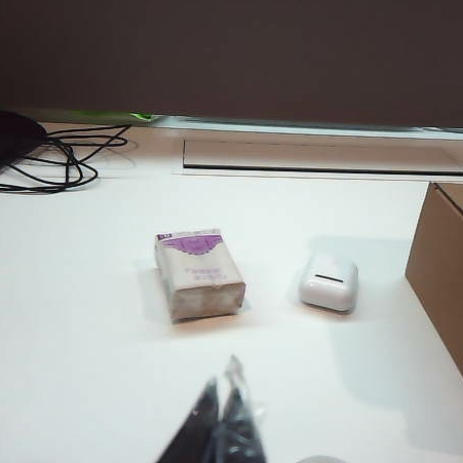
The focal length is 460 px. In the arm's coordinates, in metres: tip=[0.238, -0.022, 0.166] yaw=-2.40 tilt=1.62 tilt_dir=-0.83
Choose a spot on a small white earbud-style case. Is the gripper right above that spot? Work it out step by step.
Small white earbud-style case: pixel (330, 281)
Where the gripper would land: below the image
Error right in the image ≈ 0.061 m
Error up in the image ≈ 0.217 m
Image right, in the arm's axes = (cos(yaw), sin(yaw)) = (cos(-2.40), sin(-2.40)) = (-0.737, -0.675)
Image up, in the arm's axes = (-sin(yaw), cos(yaw)) = (0.675, -0.737)
Move = error right × image right + error up × image up = 0.061 × (-0.737, -0.675) + 0.217 × (0.675, -0.737) = (0.102, -0.201) m
Goal = tip + move = (0.238, -0.022) + (0.102, -0.201) = (0.340, -0.223) m
Distance to move = √(0.102² + (-0.201)²) = 0.225 m
Lined up (within 0.02 m)? 0.225 ≥ 0.02, so no
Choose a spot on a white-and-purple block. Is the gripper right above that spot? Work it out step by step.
White-and-purple block: pixel (197, 272)
Where the gripper would land: below the image
Error right in the image ≈ -0.035 m
Error up in the image ≈ 0.207 m
Image right, in the arm's axes = (cos(yaw), sin(yaw)) = (cos(-2.40), sin(-2.40)) = (-0.737, -0.675)
Image up, in the arm's axes = (-sin(yaw), cos(yaw)) = (0.675, -0.737)
Move = error right × image right + error up × image up = -0.035 × (-0.737, -0.675) + 0.207 × (0.675, -0.737) = (0.166, -0.129) m
Goal = tip + move = (0.238, -0.022) + (0.166, -0.129) = (0.404, -0.151) m
Distance to move = √(0.166² + (-0.129)²) = 0.210 m
Lined up (within 0.02 m)? 0.210 ≥ 0.02, so no
